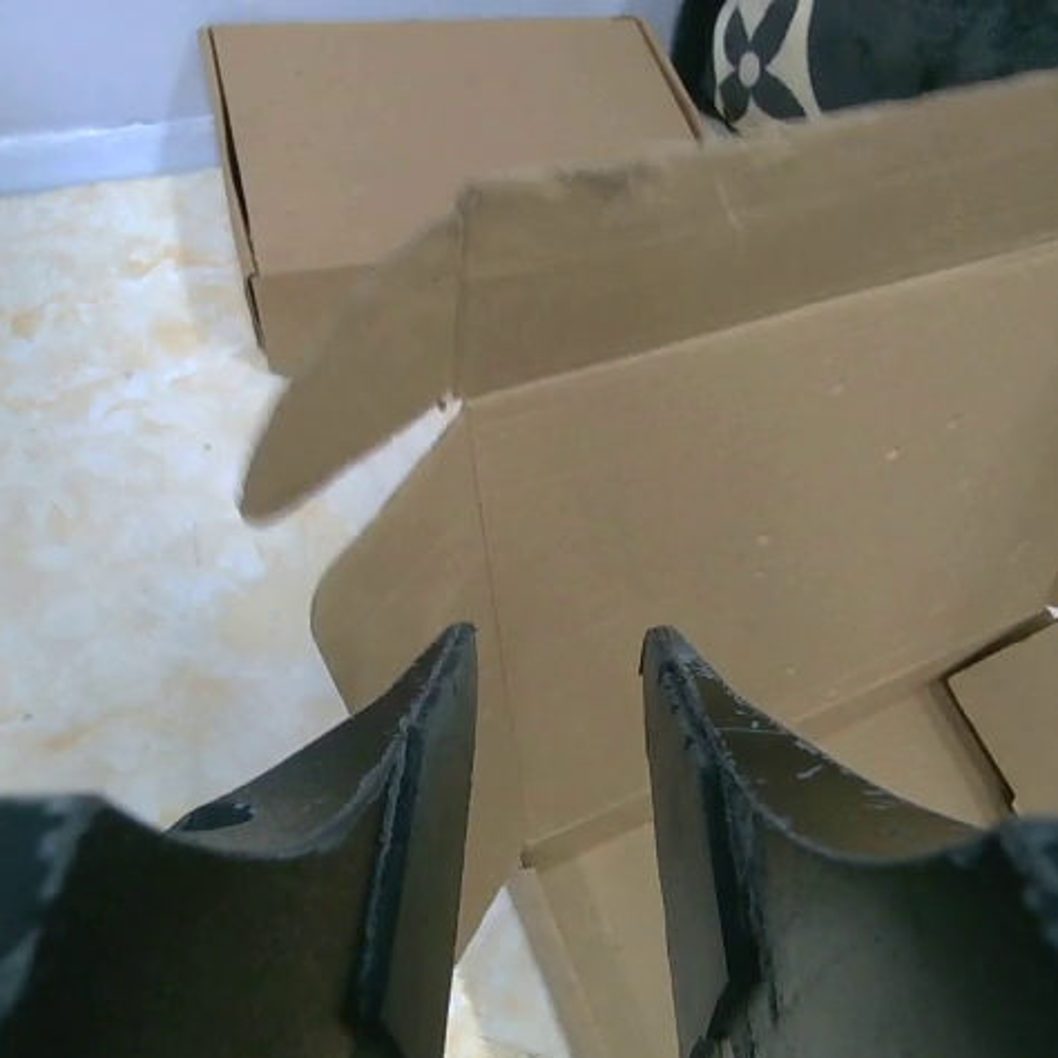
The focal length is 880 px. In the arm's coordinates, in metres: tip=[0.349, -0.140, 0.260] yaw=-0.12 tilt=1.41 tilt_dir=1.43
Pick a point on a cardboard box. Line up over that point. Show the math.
Cardboard box: pixel (353, 123)
Spot straight below the gripper: (498, 884)
Offset right in the picture ≈ -0.096 m
Offset up in the picture ≈ 0.356 m
Picture right, in the arm's axes = (cos(yaw), sin(yaw)) = (cos(-0.12), sin(-0.12)) = (0.993, -0.120)
Picture up, in the arm's axes = (-sin(yaw), cos(yaw)) = (0.120, 0.993)
Move = offset right × picture right + offset up × picture up = -0.096 × (0.993, -0.120) + 0.356 × (0.120, 0.993) = (-0.053, 0.365) m
Target = tip + move = (0.349, -0.140) + (-0.053, 0.365) = (0.296, 0.225) m
Distance to move = √((-0.053)² + 0.365²) = 0.369 m
Lined up before moving (within 0.02 m)? 0.369 ≥ 0.02, so no
